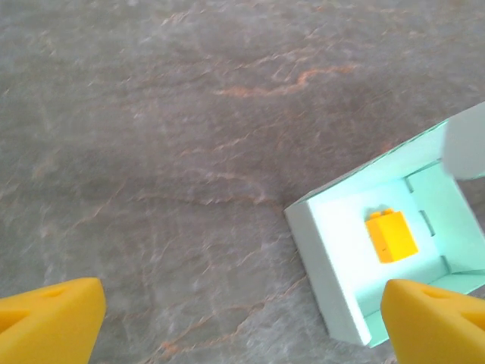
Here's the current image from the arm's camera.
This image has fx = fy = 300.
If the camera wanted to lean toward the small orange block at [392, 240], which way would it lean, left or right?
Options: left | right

right

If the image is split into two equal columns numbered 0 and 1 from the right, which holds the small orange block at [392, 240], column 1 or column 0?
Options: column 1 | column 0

column 0

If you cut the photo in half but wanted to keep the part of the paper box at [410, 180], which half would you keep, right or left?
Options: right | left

right

